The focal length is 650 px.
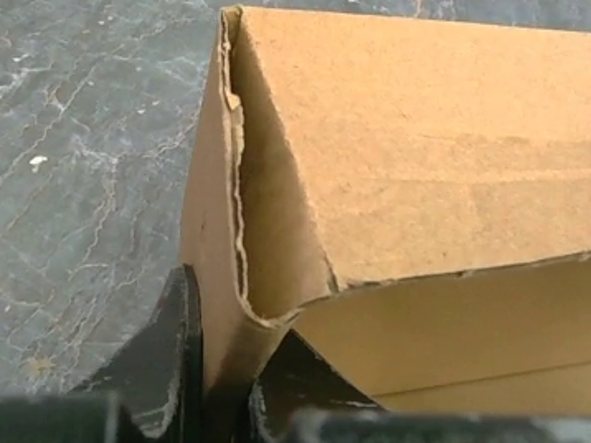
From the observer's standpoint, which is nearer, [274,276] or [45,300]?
[274,276]

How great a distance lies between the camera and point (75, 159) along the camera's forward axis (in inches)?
12.03

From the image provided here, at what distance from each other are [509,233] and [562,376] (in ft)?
0.701

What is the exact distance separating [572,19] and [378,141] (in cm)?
51.6

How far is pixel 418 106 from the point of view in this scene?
0.104 m

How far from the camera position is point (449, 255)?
0.270 feet

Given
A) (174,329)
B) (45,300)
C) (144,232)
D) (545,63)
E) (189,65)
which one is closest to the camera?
(174,329)

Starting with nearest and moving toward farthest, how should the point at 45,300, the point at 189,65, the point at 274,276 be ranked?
the point at 274,276
the point at 45,300
the point at 189,65

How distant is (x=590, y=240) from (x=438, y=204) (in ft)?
0.068

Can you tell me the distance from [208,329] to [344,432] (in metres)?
0.070

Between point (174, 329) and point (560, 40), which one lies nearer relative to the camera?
point (174, 329)

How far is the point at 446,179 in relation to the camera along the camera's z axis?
93 mm

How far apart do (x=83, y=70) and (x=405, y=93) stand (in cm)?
28.1

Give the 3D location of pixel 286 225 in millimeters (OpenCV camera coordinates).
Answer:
(-1, 1, 85)

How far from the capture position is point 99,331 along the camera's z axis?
0.843 feet

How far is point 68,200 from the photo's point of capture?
290 millimetres

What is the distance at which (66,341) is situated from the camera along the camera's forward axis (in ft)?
0.821

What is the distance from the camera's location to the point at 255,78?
101 millimetres

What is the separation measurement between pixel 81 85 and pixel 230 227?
28.2 centimetres

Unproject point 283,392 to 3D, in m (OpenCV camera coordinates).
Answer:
(-0.002, 0.021, 0.081)

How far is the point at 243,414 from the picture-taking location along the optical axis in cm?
7.2

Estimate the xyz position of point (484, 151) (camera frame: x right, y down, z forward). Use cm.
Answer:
(2.8, -1.1, 10.0)

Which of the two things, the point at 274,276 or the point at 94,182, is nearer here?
the point at 274,276
